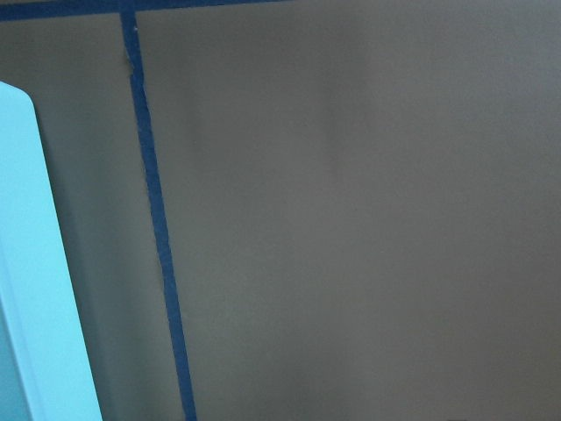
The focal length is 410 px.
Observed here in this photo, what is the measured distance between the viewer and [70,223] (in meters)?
0.294

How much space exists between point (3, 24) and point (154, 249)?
0.181 meters

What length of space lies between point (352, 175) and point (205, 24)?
0.499 feet

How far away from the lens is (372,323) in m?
0.337

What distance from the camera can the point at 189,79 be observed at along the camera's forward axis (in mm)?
287

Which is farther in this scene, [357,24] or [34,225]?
[357,24]

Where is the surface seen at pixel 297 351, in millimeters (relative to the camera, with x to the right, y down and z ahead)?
(13, 117, 333)

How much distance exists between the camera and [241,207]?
0.307 meters

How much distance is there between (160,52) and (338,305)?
23.4cm

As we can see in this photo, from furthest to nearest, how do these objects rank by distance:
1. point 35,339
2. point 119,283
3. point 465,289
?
1. point 465,289
2. point 119,283
3. point 35,339

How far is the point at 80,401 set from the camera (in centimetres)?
26.8

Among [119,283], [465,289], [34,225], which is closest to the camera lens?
[34,225]

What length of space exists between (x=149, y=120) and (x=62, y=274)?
0.397 feet

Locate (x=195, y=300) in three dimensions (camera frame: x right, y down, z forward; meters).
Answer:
(-0.067, 0.071, 0.315)

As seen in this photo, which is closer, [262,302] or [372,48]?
[372,48]

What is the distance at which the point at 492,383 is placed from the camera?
1.184ft

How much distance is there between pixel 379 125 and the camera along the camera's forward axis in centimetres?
30.9

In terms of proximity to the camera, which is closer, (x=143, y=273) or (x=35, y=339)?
(x=35, y=339)

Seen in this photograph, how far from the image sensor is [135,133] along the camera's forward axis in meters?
0.289

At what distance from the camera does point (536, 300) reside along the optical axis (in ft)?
1.154

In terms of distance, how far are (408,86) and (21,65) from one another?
0.896ft

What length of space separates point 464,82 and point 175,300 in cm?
27.8

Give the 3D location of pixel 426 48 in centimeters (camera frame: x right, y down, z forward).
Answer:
(10.8, -12.0, 30.3)
